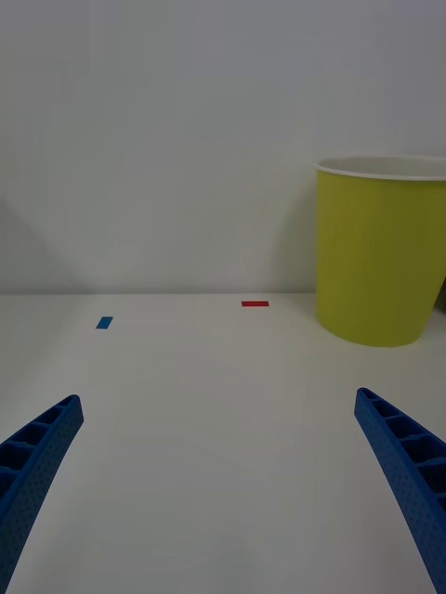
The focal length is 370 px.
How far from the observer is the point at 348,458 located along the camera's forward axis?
342 millimetres

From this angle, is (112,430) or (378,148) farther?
(378,148)

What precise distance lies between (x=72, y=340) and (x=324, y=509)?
0.41 meters

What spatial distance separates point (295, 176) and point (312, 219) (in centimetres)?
7.7

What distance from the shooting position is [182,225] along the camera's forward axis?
2.033 feet

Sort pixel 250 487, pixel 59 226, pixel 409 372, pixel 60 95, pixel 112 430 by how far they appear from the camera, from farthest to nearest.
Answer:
pixel 59 226
pixel 60 95
pixel 409 372
pixel 112 430
pixel 250 487

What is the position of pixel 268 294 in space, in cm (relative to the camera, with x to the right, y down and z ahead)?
(8.7, -0.8, 67.2)

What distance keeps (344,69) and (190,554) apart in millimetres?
597

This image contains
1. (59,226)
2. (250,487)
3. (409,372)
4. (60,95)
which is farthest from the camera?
(59,226)

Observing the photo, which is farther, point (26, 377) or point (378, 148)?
point (378, 148)

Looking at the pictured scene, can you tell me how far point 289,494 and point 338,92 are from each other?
1.711 ft

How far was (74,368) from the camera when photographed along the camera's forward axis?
18.84 inches

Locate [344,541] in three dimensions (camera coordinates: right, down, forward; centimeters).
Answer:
(9.3, 18.3, 27.3)

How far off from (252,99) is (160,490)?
1.684ft

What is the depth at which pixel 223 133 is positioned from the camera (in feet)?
1.81

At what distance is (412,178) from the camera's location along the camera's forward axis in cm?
38.2

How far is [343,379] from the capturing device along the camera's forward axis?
44.9 centimetres

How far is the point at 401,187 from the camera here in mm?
390

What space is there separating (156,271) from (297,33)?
41.7 cm

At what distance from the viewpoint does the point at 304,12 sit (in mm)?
479

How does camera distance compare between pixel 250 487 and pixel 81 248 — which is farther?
pixel 81 248

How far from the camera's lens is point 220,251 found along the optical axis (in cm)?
63.8

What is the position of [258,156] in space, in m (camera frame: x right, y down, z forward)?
(0.058, -0.221, 0.564)
